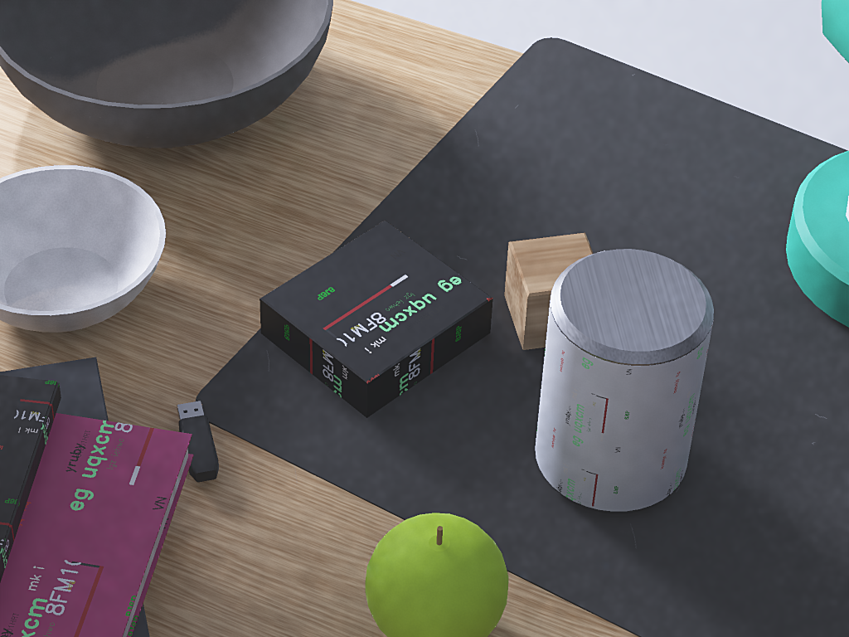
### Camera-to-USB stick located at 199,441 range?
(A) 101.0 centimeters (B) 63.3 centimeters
(A)

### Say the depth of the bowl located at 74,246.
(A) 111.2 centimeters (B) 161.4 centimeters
(A)

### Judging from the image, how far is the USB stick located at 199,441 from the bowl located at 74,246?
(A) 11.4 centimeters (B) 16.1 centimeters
(B)

